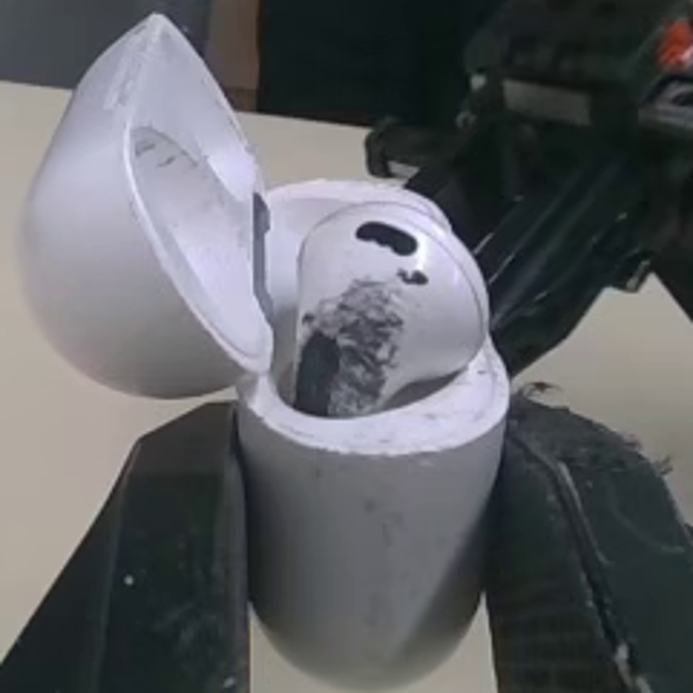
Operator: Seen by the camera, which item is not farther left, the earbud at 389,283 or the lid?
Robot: The earbud
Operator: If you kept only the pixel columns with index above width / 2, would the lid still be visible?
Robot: No
